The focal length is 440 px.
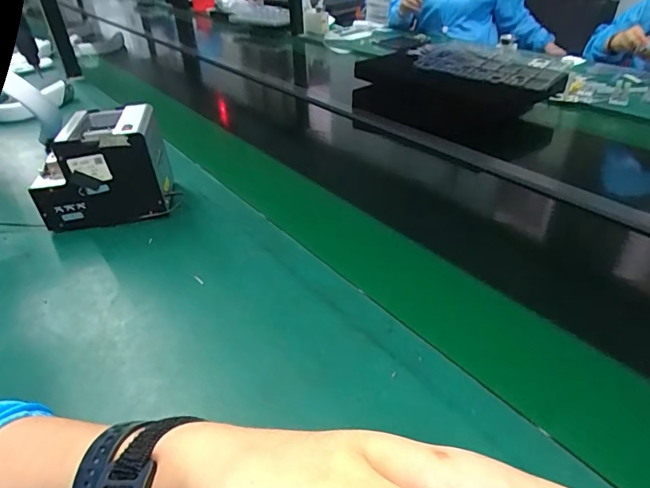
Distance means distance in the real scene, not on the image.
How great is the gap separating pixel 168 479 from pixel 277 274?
423 millimetres

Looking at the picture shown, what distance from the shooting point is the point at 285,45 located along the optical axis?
1.858m

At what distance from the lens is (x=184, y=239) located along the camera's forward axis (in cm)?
68.9

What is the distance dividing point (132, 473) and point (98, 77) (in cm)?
191.1

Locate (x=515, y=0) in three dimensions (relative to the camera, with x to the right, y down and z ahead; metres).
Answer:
(0.833, -1.062, 1.927)

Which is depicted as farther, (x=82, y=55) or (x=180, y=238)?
(x=82, y=55)

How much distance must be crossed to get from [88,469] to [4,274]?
21.60 inches

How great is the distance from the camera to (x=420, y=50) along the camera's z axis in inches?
50.69

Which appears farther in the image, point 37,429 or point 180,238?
point 180,238

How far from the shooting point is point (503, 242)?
161.7cm

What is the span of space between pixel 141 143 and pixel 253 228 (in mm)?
202

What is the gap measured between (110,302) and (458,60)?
102.4cm

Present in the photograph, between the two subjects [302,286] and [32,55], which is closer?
[302,286]

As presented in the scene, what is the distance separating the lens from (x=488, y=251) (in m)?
1.683

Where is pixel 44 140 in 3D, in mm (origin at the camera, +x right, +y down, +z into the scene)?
(-606, -224, 953)

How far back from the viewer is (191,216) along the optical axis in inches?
28.60

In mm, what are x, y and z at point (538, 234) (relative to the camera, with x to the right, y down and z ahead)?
(722, -33, 1489)

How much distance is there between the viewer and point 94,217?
68.9 cm

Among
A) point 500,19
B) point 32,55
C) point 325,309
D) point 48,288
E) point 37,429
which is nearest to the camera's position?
point 37,429

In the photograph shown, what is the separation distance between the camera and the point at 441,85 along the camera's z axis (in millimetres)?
1090

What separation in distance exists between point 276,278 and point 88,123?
1.374 ft

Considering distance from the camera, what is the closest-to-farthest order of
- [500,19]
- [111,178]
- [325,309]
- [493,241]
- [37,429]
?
[37,429], [325,309], [111,178], [493,241], [500,19]

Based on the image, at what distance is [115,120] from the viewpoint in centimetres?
71.0
